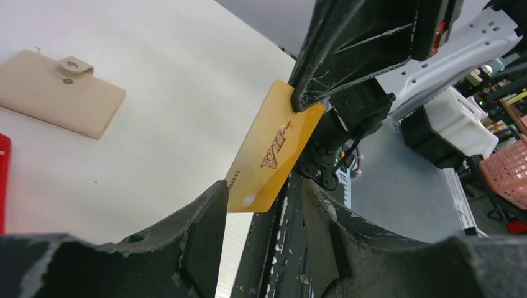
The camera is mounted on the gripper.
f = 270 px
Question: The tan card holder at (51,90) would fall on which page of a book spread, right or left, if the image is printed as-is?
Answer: left

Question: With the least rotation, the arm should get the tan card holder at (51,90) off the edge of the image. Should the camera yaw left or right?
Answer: right

